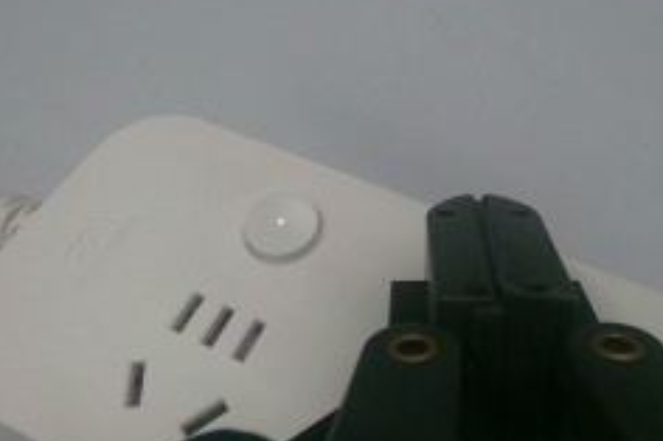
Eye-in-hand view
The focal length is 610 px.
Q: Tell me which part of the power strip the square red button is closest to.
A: The button is round and white; it's nearest the slots.
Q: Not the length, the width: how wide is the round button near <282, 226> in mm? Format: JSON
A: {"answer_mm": 15}
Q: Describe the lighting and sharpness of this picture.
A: The lighting is dim and fairly even, and the picture is slightly soft and low in resolution.
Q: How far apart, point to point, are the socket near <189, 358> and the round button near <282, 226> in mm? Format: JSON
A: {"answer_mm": 28}
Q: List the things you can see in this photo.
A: A white power strip with a round button and slots, part of a pale cord, a dark gripper and a plain grey surface are in view.
